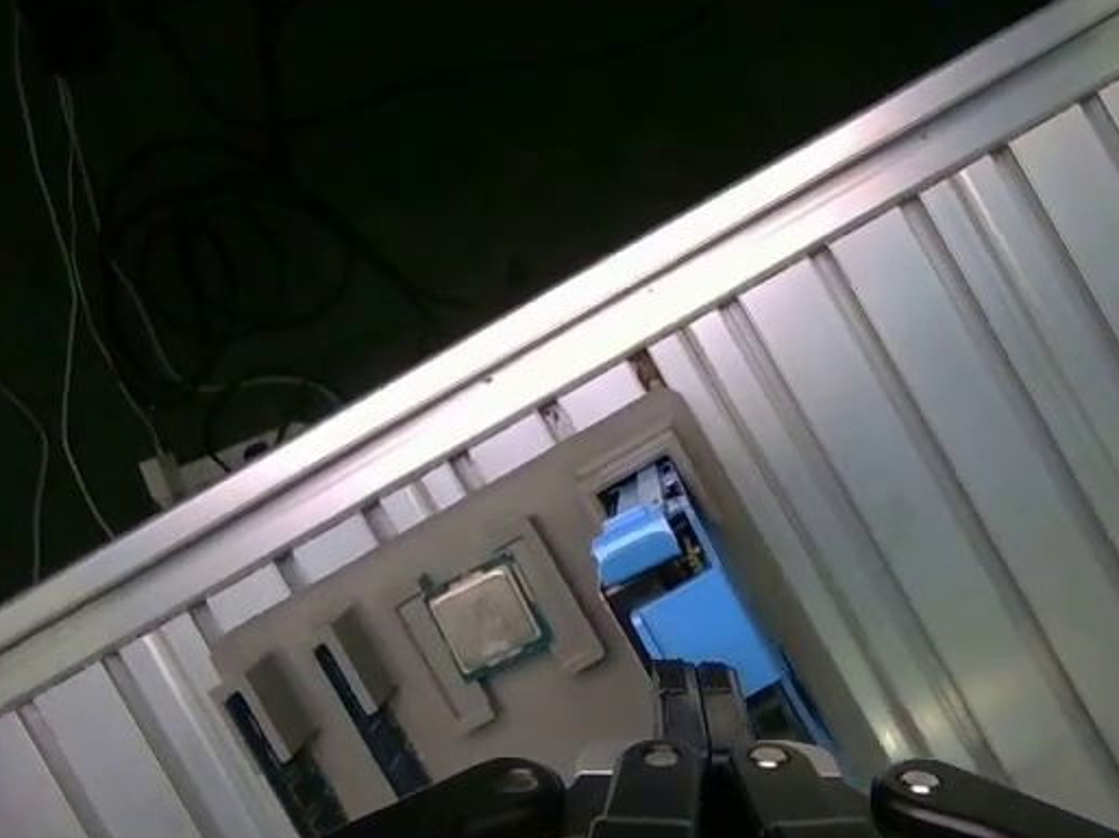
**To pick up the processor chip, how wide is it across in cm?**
3.3 centimeters

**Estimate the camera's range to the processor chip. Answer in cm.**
31.4 centimeters

